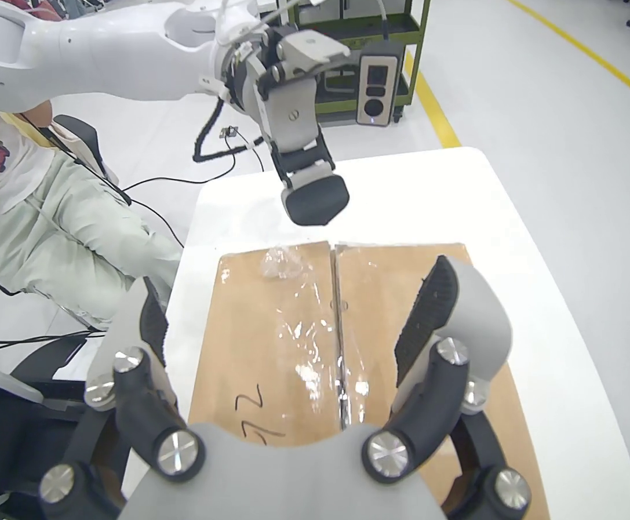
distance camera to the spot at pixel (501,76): 5.7ft
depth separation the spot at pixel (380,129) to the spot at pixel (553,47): 1.0ft
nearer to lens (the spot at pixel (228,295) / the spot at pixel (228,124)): the spot at pixel (228,295)
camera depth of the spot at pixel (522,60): 6.0ft
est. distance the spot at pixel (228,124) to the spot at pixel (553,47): 7.8ft
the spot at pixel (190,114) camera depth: 6.2ft
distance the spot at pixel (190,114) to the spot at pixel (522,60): 7.7ft
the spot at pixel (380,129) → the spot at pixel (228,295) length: 5.2ft
